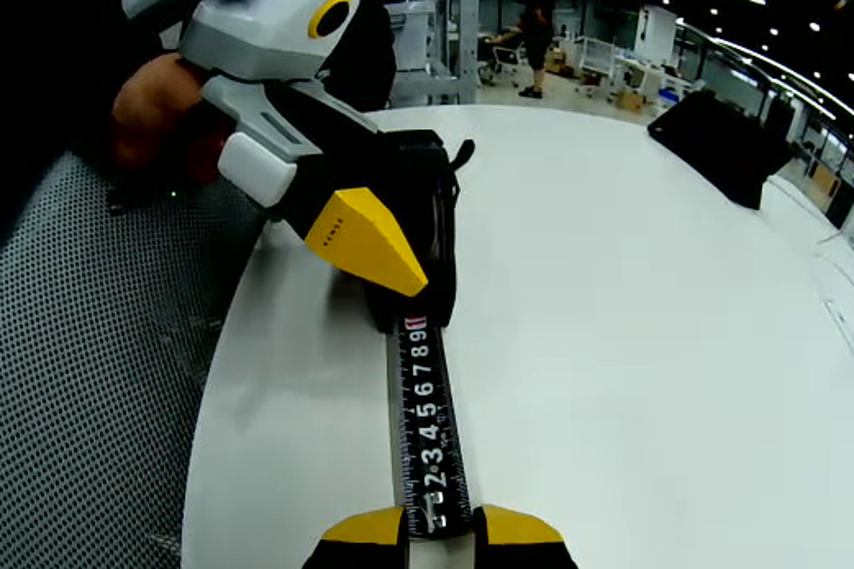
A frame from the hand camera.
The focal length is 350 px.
**Please work out how wide the black tape measure is. Answer in cm.**
2.2 cm

**Along the viewing direction, how far away is the black tape measure?
[1] 12.1 cm
[2] 30.4 cm
[3] 19.2 cm**
1

